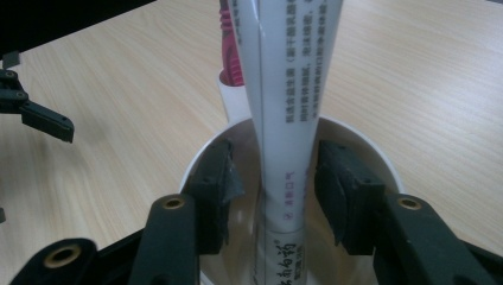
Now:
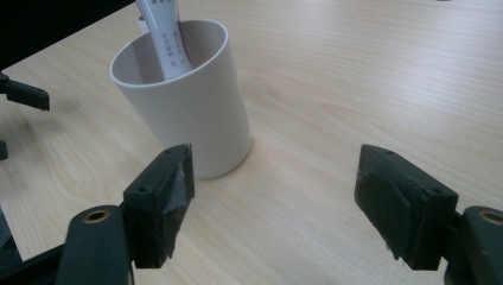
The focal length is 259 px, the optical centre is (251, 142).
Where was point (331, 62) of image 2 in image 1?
[451, 150]
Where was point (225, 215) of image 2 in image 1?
out of view
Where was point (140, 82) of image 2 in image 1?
hidden
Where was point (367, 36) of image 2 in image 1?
[502, 115]
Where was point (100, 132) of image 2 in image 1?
[128, 183]
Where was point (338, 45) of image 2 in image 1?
[459, 122]
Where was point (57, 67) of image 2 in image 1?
[87, 61]
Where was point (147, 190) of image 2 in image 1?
on the gripper
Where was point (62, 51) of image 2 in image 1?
[95, 40]
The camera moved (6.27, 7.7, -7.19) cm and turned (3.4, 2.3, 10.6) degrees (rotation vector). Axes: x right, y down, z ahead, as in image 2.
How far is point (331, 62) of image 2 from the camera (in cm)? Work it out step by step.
In image 1: (451, 150)
Lens distortion: small
With the camera's turn undone = (451, 150) rotated by (-3.4, -2.3, -10.6) degrees = (434, 130)
Disparity in x = 434 − 331 = 103 px
Pixels from centre = 434 − 251 = 183 px
Depth = (focal length × move right − pixels from centre × move ahead) / disparity = (259 × 6.27 − 183 × (-7.19)) / 103 = (1623.93 − (-1315.77)) / 103 = 2939.7 / 103 = 28.5 cm
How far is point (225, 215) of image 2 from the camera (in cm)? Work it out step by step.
In image 1: out of view, so can't triangulate
Depth by eye ≈ 18.7 cm
